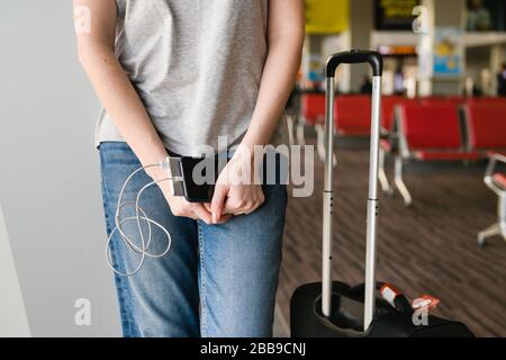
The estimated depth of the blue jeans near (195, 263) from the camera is 162.4 cm.
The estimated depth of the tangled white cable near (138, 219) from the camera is 154.5 cm.
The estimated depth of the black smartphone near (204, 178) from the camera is 150.8 cm.
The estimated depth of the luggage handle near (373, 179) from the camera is 176.8 cm.
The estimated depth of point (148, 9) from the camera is 149.8 cm.
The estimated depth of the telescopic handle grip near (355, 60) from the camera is 180.7 cm.
